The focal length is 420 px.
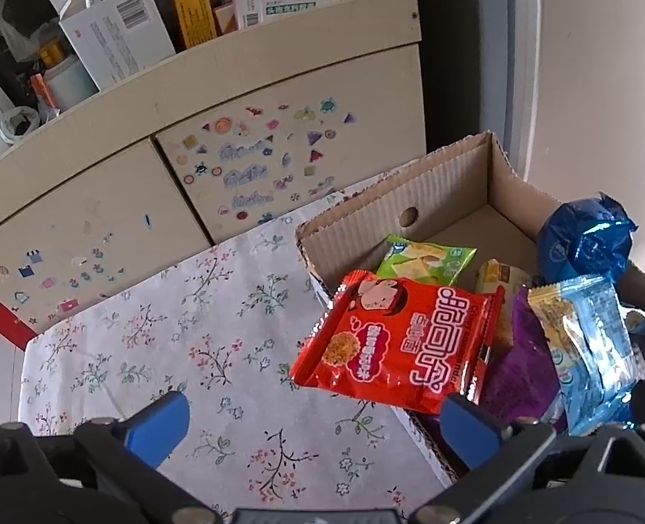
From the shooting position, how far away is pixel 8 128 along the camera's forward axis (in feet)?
0.95

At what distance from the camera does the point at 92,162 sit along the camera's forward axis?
1.080 feet

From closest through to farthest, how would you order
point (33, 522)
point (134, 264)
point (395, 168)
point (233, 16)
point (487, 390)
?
point (33, 522)
point (487, 390)
point (233, 16)
point (134, 264)
point (395, 168)

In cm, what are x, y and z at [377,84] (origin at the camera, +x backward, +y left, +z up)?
(-38.0, -5.4, 17.5)

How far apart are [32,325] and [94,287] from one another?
0.366 feet

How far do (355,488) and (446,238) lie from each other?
0.734ft

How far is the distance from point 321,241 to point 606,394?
0.704 ft

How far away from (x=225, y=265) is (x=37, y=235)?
20.5 centimetres

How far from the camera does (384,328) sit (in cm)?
22.4

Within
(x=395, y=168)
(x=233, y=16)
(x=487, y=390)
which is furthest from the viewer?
(x=395, y=168)

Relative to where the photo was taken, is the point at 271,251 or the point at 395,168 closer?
the point at 271,251

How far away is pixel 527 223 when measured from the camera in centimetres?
33.6

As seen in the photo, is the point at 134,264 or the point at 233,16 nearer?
the point at 233,16

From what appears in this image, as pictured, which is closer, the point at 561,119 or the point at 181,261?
the point at 561,119

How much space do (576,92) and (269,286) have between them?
36.1 cm

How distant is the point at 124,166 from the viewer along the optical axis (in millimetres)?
345

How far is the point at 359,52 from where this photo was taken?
1.148 feet

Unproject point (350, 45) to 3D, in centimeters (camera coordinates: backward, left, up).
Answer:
(-34.4, -2.6, 19.9)

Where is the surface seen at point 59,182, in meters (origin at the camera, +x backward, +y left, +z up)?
(-0.327, 0.243, 0.080)

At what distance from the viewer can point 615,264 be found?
211 mm

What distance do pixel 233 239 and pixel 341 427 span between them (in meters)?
0.24

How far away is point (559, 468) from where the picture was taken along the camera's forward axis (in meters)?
0.07

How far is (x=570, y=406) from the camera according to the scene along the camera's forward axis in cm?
17.5
